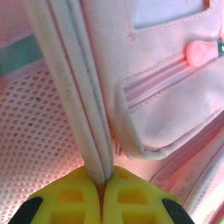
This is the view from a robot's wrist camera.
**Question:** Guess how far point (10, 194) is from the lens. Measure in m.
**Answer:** 0.085 m.

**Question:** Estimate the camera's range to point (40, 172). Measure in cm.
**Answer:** About 9.2 cm.

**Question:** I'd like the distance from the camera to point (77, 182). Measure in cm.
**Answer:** Looks like 7.3 cm.

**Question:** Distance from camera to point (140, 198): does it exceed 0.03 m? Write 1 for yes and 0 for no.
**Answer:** 1

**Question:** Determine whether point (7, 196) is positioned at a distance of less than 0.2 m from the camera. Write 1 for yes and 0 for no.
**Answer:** 1

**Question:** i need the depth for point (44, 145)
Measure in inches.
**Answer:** It's about 3.5 in away.

